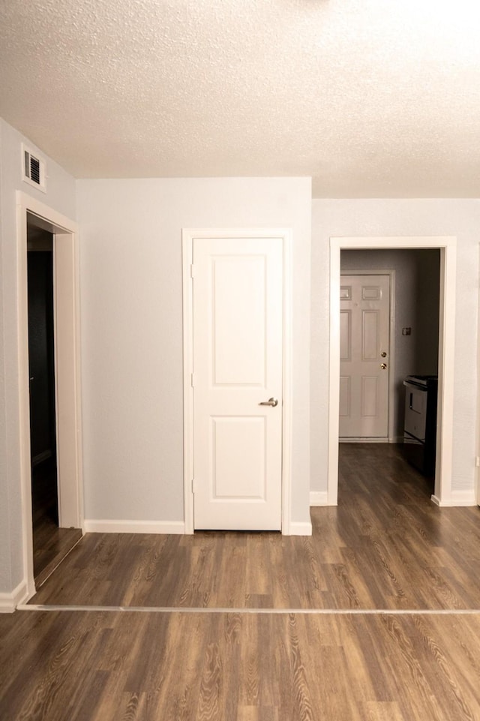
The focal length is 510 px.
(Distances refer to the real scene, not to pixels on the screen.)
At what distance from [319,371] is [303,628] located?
214cm

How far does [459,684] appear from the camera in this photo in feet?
6.83

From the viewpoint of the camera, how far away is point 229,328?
3574 millimetres

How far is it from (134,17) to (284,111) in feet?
3.02

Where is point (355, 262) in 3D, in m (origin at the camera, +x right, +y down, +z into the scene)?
(1.43, -1.22, 6.35)

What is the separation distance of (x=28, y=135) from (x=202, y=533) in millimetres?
2742

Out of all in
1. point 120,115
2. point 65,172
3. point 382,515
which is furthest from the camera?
point 382,515

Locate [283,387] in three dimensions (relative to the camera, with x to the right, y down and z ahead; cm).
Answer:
(30, 19, 358)

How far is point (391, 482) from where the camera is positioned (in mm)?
4863

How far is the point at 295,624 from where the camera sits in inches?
98.7

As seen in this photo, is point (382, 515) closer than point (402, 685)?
No

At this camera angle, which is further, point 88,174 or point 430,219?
point 430,219

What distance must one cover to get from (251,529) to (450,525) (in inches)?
58.9

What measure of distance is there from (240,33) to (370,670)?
2553mm

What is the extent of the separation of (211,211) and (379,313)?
3.48 metres

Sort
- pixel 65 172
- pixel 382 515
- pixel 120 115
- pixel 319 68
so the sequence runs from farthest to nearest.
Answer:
1. pixel 382 515
2. pixel 65 172
3. pixel 120 115
4. pixel 319 68

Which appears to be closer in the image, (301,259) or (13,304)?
(13,304)

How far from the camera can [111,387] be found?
363cm

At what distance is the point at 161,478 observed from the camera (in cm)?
365

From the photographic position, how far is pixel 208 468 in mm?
3643

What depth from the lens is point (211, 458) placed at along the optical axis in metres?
3.64

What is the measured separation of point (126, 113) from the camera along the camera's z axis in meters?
2.46

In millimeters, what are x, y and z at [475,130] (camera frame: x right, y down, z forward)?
(1234, -1204, 2682)
